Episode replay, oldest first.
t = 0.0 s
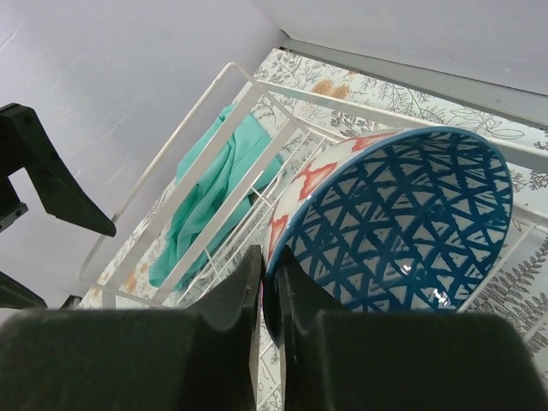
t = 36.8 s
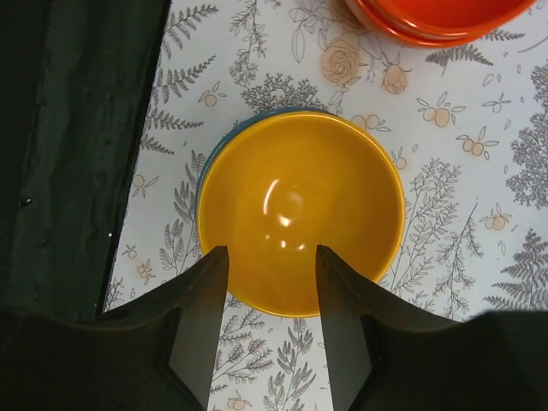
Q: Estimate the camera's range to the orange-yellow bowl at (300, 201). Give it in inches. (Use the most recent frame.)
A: 8.6
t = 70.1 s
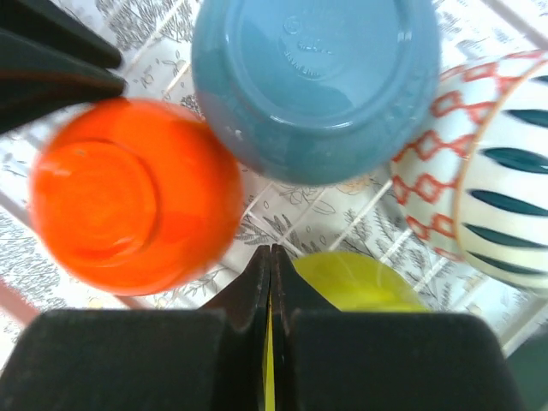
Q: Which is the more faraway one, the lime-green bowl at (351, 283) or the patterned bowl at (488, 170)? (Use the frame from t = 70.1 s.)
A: lime-green bowl
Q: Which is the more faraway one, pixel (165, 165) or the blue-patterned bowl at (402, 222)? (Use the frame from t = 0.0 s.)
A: pixel (165, 165)
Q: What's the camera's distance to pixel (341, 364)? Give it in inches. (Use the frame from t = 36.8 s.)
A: 3.6
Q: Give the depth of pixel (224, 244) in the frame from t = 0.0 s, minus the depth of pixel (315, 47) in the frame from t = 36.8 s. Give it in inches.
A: 7.9
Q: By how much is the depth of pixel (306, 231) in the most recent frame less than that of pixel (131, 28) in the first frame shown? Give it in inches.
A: 12.6
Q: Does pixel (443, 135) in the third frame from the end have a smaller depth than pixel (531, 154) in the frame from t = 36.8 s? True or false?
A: True
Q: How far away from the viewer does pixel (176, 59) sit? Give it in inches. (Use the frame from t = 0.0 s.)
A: 24.0
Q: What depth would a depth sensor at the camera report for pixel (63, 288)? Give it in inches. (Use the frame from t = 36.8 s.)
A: 9.4
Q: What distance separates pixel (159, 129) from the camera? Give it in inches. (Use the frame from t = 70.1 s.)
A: 5.6
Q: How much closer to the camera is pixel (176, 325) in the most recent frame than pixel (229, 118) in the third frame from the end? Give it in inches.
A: 11.2
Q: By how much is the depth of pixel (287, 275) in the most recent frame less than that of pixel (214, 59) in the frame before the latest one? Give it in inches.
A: 4.4
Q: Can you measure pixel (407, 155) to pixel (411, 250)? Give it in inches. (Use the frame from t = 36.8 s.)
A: 2.8
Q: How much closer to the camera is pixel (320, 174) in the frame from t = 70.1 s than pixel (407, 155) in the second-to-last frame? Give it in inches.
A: 4.2
